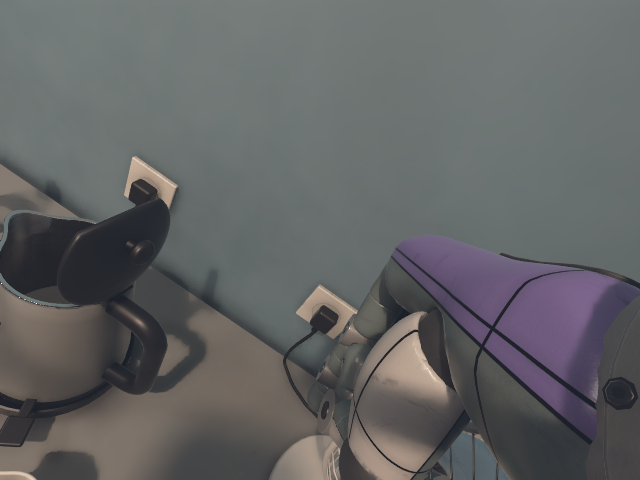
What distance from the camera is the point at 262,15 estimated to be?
1.233 feet

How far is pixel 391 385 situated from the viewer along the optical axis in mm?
84

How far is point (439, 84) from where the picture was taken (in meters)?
0.36

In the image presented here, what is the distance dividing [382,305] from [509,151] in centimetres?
32.0

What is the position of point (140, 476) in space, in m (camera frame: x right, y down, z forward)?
(-0.228, 0.300, 0.419)

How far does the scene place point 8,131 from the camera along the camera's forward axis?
58.6 cm

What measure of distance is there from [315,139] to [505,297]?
1.281ft

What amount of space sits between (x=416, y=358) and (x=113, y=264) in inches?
11.62

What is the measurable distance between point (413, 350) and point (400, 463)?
30 mm

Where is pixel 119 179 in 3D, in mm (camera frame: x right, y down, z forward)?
(-342, -103, 564)

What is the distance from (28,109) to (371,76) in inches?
22.40

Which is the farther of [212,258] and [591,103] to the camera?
[212,258]

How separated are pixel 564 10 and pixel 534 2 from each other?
0.089ft

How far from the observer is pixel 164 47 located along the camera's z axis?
0.43 metres

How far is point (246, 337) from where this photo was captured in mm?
629

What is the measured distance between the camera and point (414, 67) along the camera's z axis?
14.06 inches

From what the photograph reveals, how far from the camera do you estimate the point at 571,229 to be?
391 millimetres

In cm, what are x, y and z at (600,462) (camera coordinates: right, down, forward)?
(3.8, 3.0, 4.5)

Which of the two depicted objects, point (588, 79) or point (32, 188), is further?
point (32, 188)

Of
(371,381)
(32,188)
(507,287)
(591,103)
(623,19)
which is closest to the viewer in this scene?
(507,287)

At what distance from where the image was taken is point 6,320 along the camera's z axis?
316 mm

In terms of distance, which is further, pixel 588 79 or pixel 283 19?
pixel 283 19

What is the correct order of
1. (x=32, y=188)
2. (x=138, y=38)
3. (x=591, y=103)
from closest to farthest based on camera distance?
(x=591, y=103), (x=138, y=38), (x=32, y=188)
